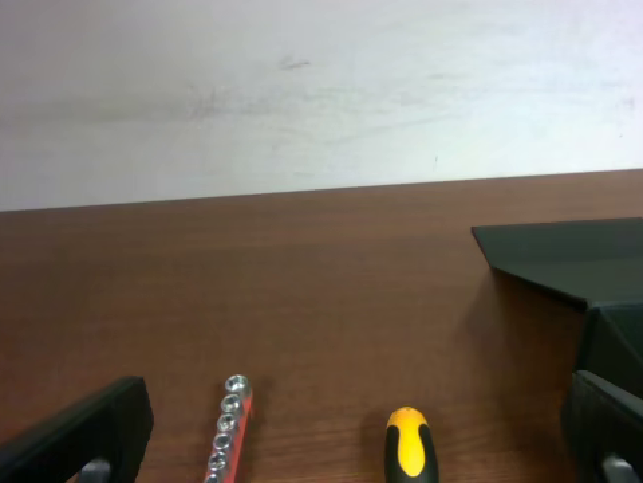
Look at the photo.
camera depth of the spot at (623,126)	22.2 inches
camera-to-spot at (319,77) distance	21.3 inches
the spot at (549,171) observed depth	23.4 inches
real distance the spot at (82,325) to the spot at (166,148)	10.5 inches
